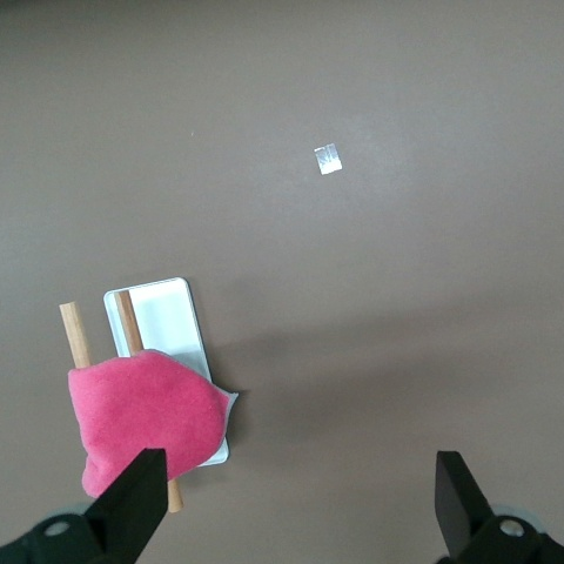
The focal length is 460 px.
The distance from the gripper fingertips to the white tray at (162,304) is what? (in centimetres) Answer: Roughly 44.8 cm.
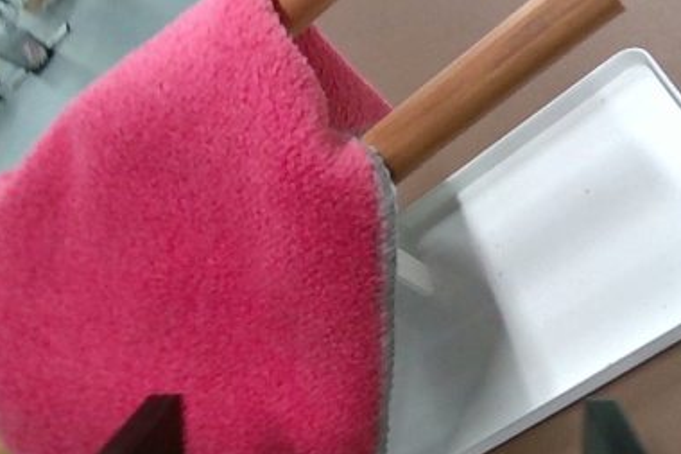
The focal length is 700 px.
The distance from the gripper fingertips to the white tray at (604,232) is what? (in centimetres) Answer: Roughly 10.5 cm.
